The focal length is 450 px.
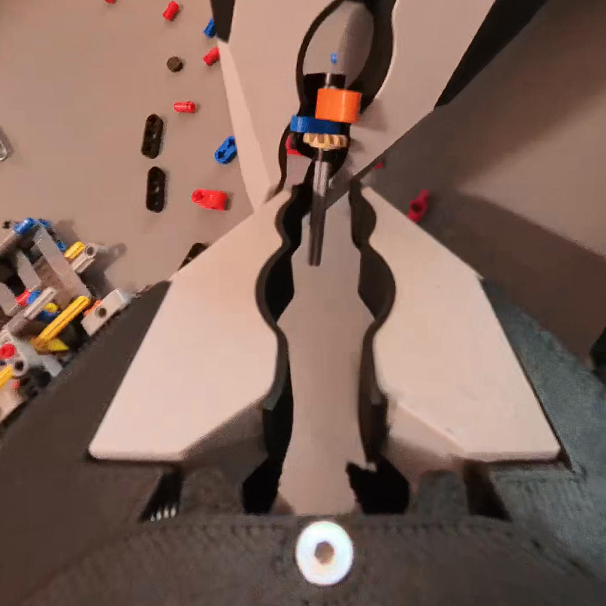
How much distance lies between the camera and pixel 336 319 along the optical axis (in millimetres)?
202

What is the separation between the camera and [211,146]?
0.732 feet

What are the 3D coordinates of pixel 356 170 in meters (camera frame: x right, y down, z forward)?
(0.017, -0.043, 0.137)

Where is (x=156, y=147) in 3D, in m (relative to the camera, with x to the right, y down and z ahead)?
(-0.074, -0.081, 0.226)

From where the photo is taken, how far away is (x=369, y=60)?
0.123 metres

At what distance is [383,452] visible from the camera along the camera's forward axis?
0.078 metres

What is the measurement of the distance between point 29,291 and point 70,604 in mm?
209

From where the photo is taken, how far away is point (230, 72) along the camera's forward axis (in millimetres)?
115

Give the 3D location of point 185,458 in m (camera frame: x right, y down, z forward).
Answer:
(-0.016, 0.021, 0.067)

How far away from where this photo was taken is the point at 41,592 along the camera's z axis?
0.053m

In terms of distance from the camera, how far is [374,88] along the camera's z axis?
0.120m

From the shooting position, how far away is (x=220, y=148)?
0.217 metres

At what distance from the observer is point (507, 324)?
0.272ft
